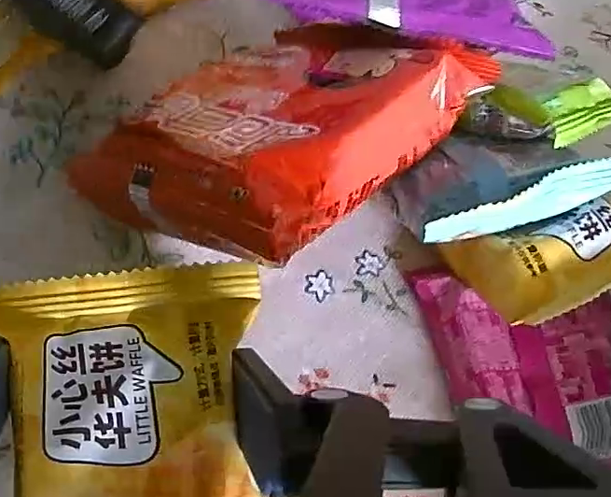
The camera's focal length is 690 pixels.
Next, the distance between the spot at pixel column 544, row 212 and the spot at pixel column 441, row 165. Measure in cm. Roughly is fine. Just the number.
3
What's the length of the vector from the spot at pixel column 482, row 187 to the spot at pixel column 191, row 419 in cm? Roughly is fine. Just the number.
10
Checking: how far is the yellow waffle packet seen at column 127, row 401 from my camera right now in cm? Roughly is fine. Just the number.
13
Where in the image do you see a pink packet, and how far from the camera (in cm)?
column 520, row 362, 19 centimeters
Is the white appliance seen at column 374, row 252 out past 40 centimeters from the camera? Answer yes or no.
Not in frame.
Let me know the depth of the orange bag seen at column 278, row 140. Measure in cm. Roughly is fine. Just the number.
17
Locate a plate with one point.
Plate not found.
